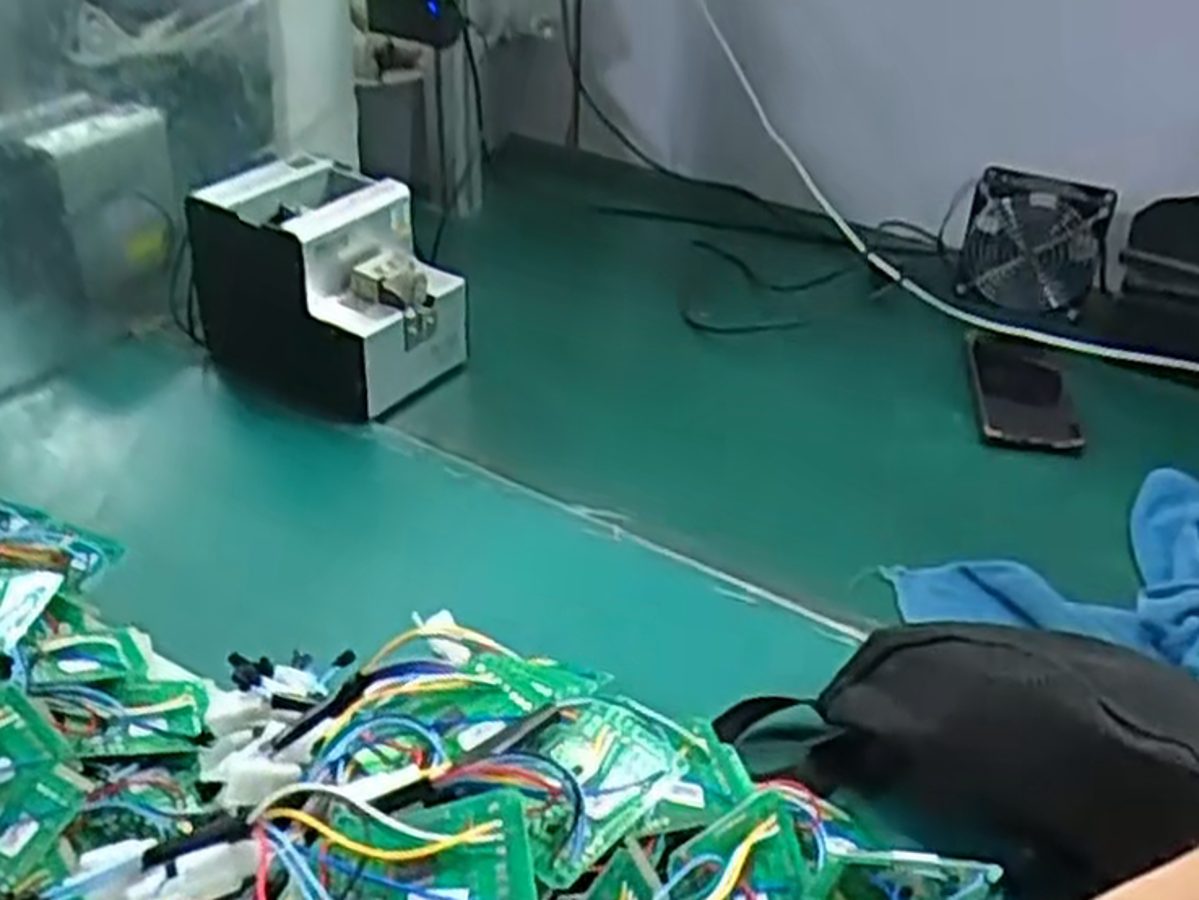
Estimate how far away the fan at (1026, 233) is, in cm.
110.5
